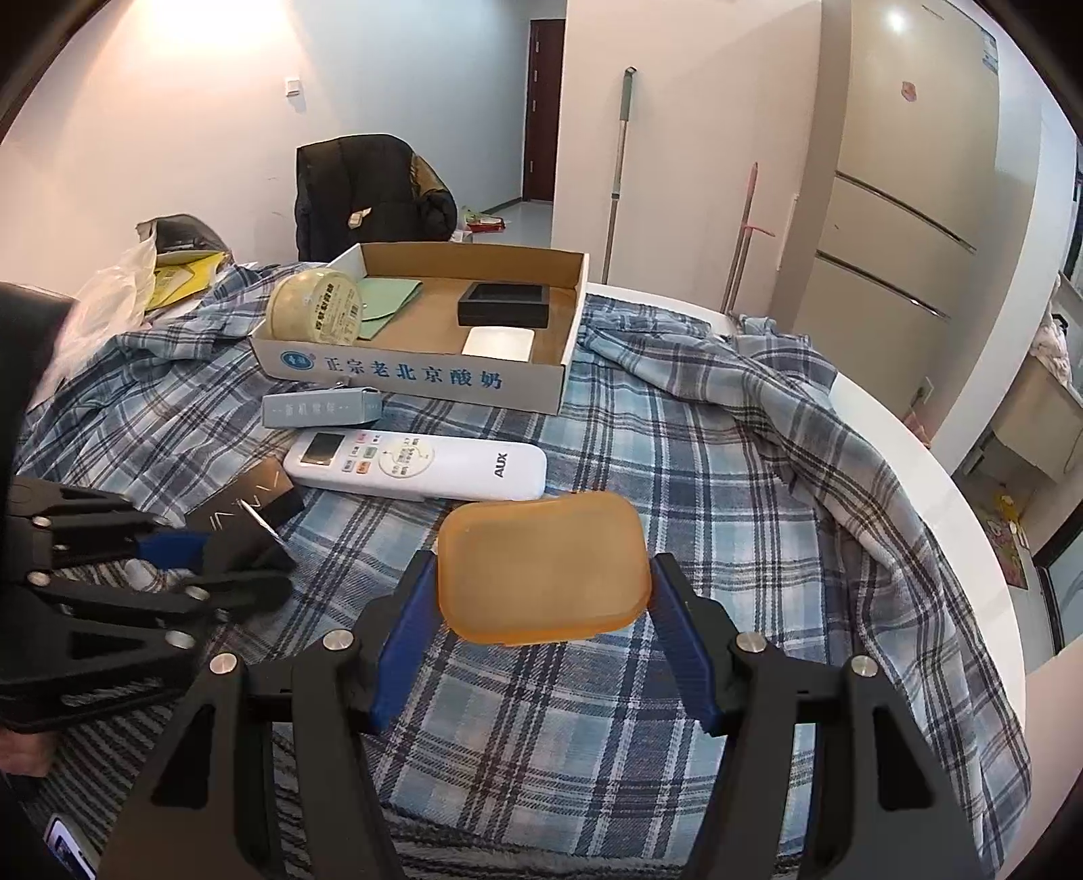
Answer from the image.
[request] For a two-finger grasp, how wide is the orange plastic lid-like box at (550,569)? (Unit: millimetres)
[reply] It measures about 40 millimetres.
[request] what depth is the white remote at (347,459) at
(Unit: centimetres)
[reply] That's 20.3 centimetres.
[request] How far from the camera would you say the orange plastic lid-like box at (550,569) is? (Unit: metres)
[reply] Estimated at 0.108 metres.
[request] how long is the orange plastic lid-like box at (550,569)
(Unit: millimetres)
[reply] It measures roughly 58 millimetres.
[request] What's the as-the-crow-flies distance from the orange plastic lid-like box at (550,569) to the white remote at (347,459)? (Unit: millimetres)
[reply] Somewhere around 143 millimetres.
